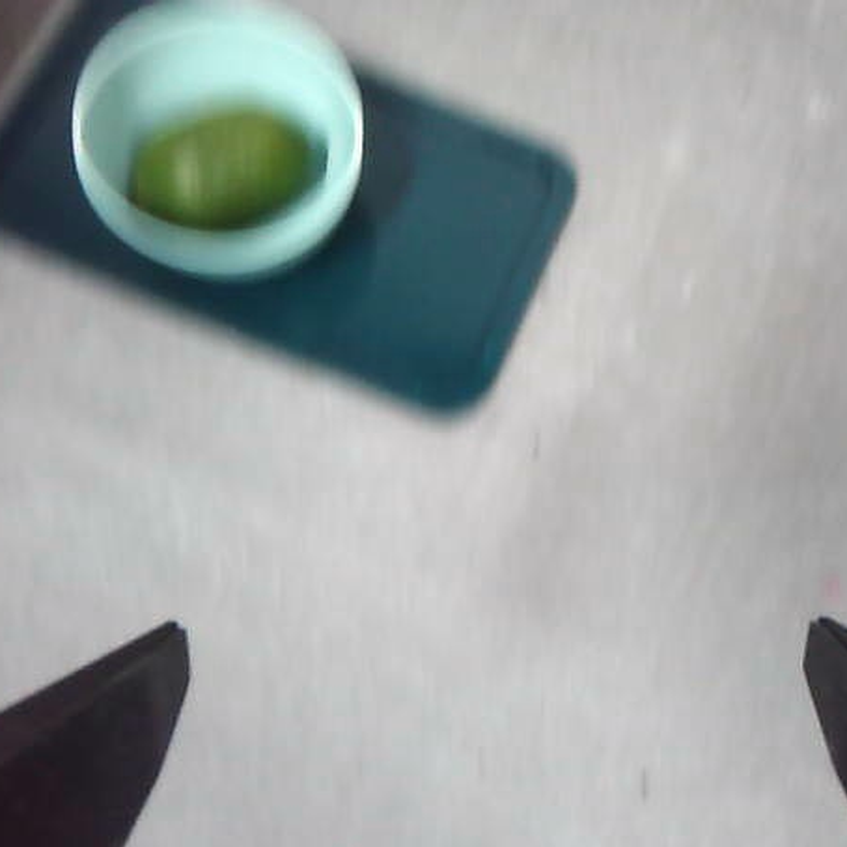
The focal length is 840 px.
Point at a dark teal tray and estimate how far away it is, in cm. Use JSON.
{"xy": [413, 299], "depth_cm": 41.6}
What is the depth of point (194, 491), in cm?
38.6
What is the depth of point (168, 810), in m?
0.35
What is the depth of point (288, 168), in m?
0.38
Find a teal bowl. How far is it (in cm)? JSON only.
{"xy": [176, 60], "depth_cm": 37.4}
